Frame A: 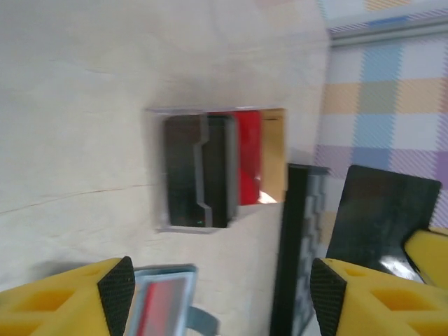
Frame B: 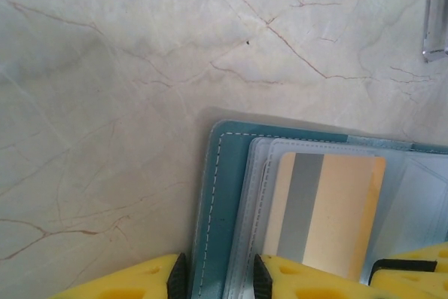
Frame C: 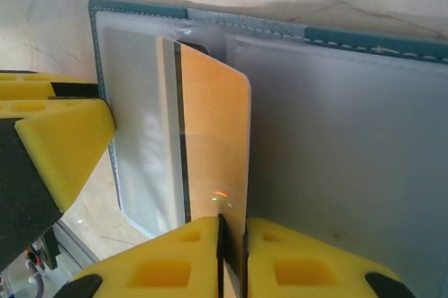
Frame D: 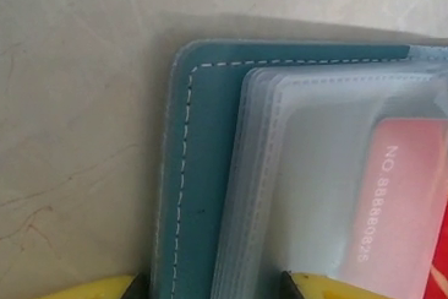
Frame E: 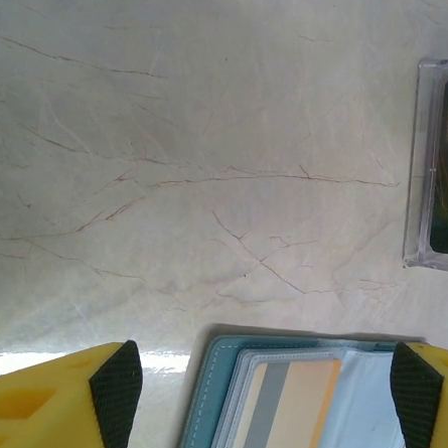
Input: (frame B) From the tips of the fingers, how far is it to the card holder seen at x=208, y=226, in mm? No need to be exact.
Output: 16 millimeters
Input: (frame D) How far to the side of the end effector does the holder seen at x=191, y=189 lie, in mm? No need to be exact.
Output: left 4 millimeters
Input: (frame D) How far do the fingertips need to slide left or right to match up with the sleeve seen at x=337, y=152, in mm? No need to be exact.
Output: right 24 millimeters
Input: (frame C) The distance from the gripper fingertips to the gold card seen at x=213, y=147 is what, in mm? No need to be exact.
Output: 24 millimeters
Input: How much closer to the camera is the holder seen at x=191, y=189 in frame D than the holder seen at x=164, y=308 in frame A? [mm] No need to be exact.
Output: 160 millimeters
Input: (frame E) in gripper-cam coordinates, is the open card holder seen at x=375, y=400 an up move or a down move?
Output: down
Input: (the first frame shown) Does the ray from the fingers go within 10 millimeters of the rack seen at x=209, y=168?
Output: no
